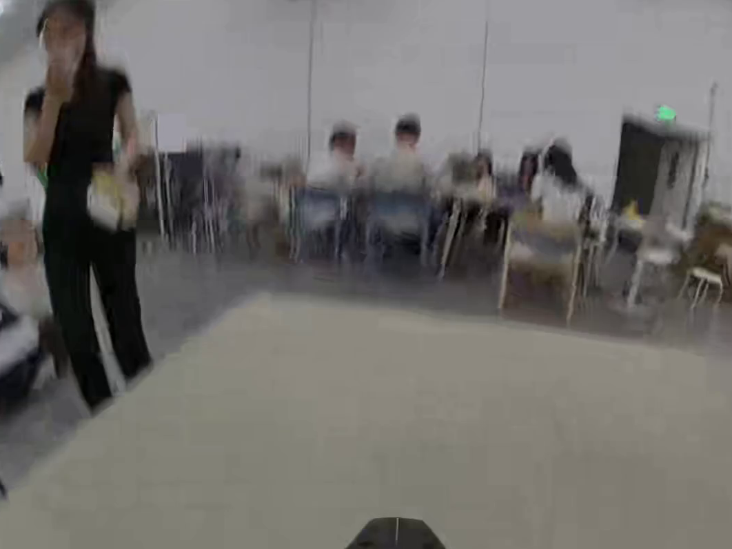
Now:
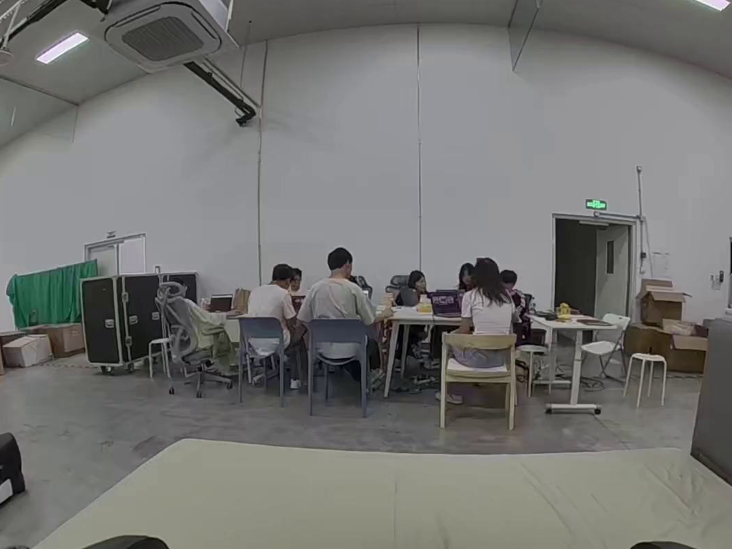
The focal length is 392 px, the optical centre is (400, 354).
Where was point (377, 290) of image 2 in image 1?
[439, 167]
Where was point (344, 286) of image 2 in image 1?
[409, 157]
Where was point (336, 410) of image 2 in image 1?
[390, 285]
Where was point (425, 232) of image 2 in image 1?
[486, 116]
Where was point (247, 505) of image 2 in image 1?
[330, 365]
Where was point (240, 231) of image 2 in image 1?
[290, 104]
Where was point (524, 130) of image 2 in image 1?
[598, 27]
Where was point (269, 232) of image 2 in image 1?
[320, 103]
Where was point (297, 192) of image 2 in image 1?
[352, 66]
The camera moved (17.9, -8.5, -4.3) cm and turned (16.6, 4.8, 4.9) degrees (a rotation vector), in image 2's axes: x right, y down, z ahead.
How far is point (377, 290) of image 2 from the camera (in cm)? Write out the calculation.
In image 1: (439, 167)
Lens distortion: too large to triangulate
Depth ≈ 599.1 cm
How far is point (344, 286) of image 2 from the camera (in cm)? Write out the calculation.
In image 1: (409, 157)
Lens distortion: too large to triangulate
Depth ≈ 302.6 cm
